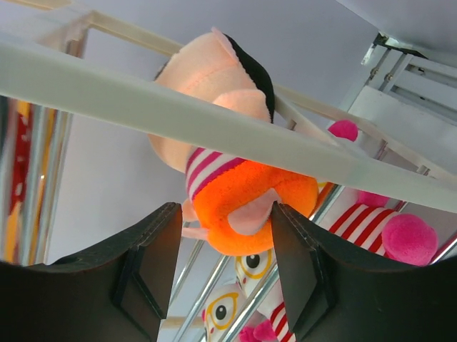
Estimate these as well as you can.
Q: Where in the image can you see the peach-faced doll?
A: (243, 199)
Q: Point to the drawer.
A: No drawer visible.
